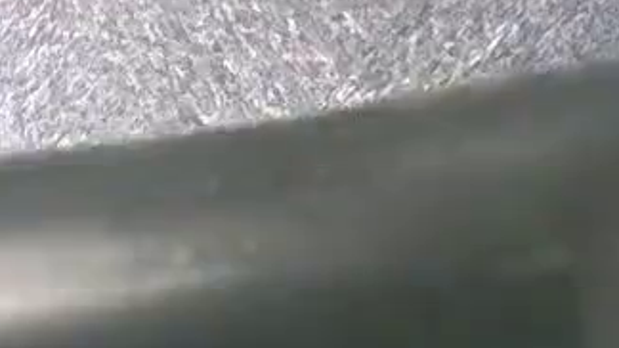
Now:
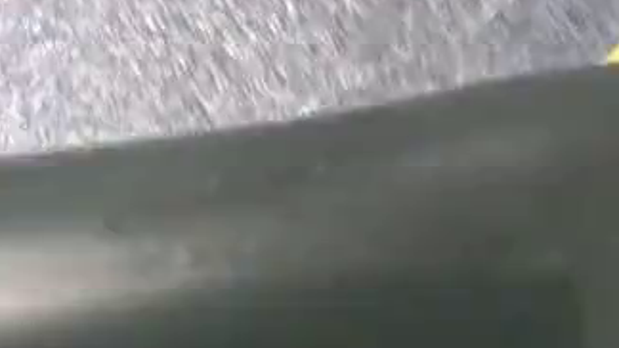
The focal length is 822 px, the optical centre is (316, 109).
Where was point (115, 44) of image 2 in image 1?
[112, 52]
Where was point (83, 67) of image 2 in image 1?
[78, 73]
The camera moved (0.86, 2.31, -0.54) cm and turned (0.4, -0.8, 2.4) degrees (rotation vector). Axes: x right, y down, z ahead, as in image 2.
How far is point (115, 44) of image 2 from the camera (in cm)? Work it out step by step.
In image 1: (112, 52)
Lens distortion: small
Corrected for the turn = (112, 52) rotated by (-0.4, 0.8, -2.4) degrees = (122, 66)
Parallax in y = 66 - 44 = 22 px
Pixels from centre = 66 - 109 = -43 px
Depth = (focal length * move down - pixels from centre * move ahead) / parallax = (822 * 2.31 - (-43) * (-0.54)) / 22 = (1898.82 - 23.22) / 22 = 1875.6 / 22 = 85.3 cm
